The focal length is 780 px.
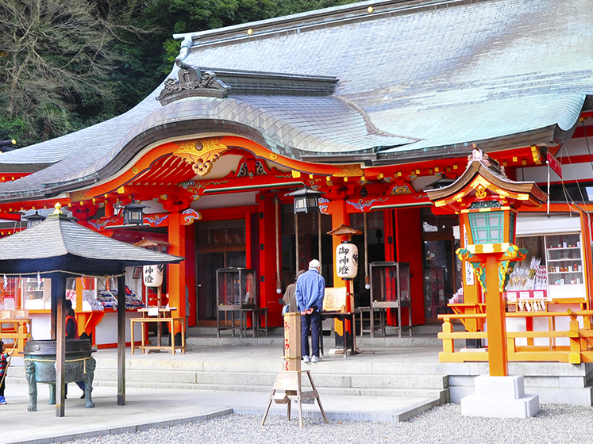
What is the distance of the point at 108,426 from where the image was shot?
21.5 feet

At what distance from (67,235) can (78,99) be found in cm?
2580

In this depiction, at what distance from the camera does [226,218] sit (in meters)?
14.2

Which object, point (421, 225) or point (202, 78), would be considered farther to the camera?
point (421, 225)

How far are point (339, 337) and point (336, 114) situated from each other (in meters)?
3.32

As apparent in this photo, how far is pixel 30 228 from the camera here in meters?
7.51

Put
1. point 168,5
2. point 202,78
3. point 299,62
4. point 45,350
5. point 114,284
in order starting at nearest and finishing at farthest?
1. point 45,350
2. point 202,78
3. point 114,284
4. point 299,62
5. point 168,5

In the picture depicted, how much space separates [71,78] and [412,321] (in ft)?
69.0

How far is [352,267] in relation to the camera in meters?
10.9

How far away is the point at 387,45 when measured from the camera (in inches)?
577

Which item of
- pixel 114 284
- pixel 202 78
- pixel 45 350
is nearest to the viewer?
pixel 45 350

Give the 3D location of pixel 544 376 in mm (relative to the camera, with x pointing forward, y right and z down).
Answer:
(8296, 2597, 1619)

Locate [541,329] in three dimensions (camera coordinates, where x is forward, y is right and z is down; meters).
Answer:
(9.14, 2.82, 1.24)

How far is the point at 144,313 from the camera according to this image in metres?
12.2

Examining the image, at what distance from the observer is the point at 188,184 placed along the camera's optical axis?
11991mm

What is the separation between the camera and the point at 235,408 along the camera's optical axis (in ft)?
25.6

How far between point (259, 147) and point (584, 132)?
15.0 ft

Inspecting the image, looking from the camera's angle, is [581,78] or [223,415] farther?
[581,78]

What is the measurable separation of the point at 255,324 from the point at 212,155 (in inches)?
170

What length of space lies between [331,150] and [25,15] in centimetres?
2476

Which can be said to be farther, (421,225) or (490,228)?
(421,225)

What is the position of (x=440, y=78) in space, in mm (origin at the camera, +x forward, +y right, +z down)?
(12734, 2332, -2335)

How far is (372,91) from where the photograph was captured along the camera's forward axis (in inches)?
511
